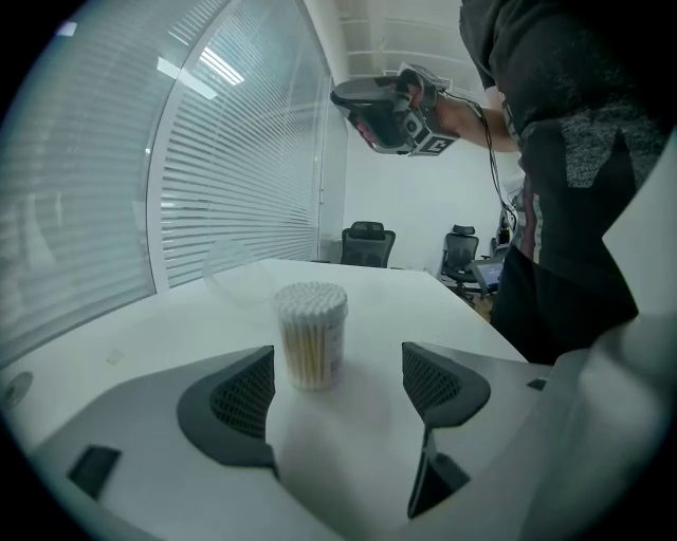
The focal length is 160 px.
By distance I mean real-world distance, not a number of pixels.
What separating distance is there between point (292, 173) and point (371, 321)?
2.683 ft

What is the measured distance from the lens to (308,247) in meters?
1.092

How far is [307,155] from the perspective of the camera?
84.5 cm

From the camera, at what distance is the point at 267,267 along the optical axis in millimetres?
496

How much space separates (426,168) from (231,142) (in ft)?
8.254

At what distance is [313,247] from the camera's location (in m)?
1.189

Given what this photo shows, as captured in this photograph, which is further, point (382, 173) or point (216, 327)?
point (382, 173)

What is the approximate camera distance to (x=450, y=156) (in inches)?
72.78

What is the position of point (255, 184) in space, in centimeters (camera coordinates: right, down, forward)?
(-30.9, -31.4, 51.0)

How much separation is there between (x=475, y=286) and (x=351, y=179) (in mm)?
2872

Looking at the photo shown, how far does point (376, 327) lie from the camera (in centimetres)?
21.7

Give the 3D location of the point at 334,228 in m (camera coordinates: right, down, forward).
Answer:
(-0.052, -0.449, 1.736)

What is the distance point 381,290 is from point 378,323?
13.4 cm

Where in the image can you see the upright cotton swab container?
(312, 332)

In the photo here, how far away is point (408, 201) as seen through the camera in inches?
83.12

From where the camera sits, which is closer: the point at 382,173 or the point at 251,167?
the point at 251,167

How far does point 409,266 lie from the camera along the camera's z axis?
2470mm

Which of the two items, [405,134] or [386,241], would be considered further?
[386,241]
